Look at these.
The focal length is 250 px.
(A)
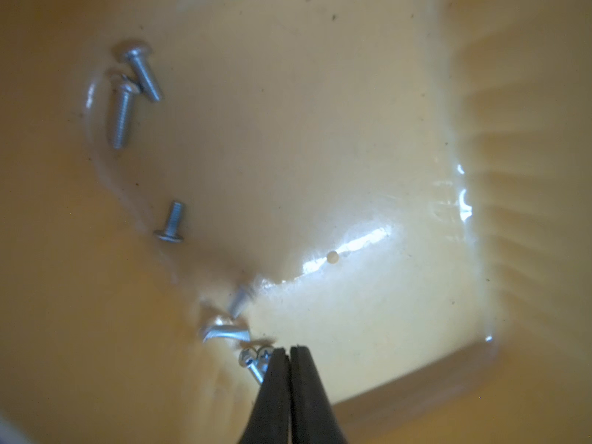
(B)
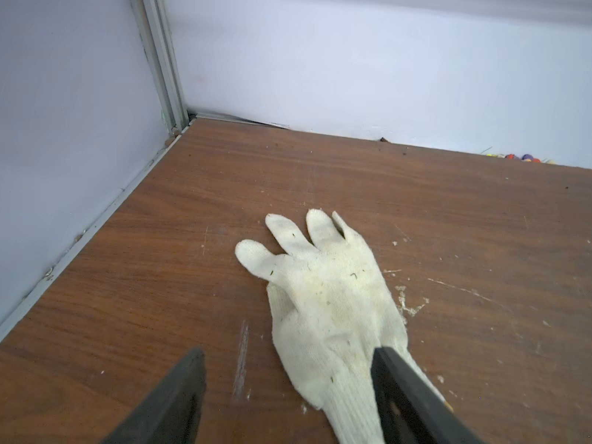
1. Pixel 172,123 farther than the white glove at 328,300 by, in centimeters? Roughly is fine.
22 cm.
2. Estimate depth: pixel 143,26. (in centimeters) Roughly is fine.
34 cm.
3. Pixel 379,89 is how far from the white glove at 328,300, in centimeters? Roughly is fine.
32 cm.
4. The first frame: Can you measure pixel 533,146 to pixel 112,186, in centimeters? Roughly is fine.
15 cm.
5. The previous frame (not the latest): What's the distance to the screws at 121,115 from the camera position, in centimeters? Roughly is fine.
9 cm.
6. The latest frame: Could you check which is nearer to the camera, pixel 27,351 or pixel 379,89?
Pixel 27,351.
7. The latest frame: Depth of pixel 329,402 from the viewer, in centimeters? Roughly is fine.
17 cm.
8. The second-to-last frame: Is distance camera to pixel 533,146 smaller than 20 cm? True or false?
True.
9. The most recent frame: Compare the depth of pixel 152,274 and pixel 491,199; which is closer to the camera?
Pixel 152,274.
